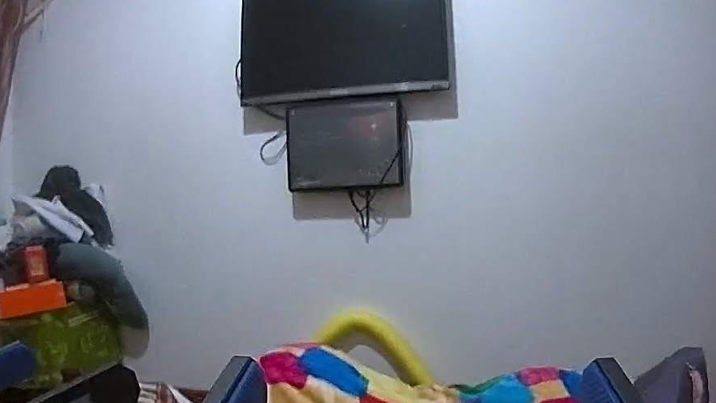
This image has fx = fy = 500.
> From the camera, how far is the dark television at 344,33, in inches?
Close to 61.6 inches.
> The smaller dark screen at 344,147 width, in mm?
Looks like 403 millimeters.
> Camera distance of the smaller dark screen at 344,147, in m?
Depth: 1.601 meters.
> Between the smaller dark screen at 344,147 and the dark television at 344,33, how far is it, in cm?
Around 38.6 centimeters, point to point.
